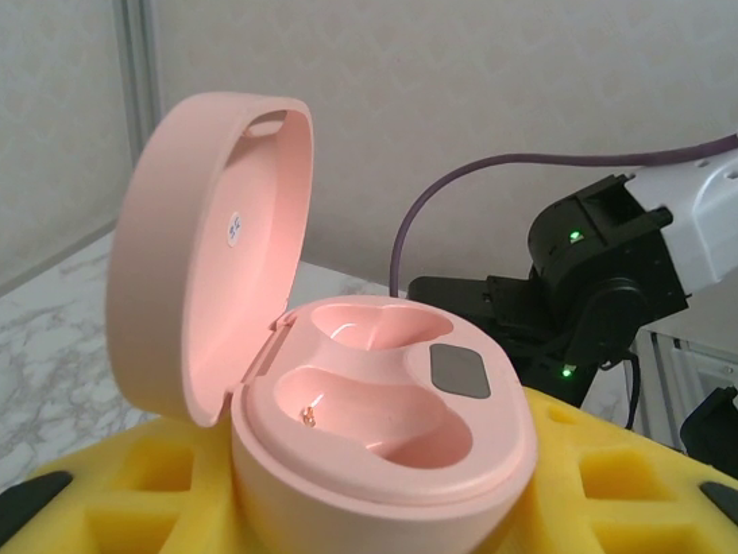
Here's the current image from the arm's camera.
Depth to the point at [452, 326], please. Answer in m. About 0.094 m.
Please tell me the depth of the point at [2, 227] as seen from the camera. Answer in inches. Somewhere near 24.5 in.
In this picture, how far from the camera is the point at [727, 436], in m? About 0.376 m from the camera.
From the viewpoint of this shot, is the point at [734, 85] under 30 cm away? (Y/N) N.
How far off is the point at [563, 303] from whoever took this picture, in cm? That's 27.5 cm.
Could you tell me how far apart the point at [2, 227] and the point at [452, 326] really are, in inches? I get 27.4 in.
